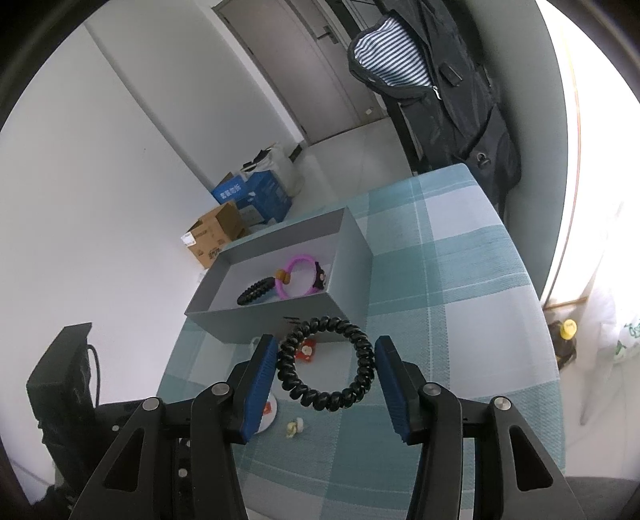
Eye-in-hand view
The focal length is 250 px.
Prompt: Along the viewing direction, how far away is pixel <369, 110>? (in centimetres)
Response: 193.5 cm

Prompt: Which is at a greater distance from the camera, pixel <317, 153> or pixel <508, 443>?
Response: pixel <317, 153>

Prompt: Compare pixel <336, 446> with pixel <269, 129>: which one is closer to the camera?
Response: pixel <336, 446>

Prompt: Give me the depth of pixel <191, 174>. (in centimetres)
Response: 112.6 cm

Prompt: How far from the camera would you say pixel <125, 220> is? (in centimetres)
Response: 79.0 cm

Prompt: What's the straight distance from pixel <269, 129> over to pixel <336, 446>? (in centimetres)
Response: 232.1 cm

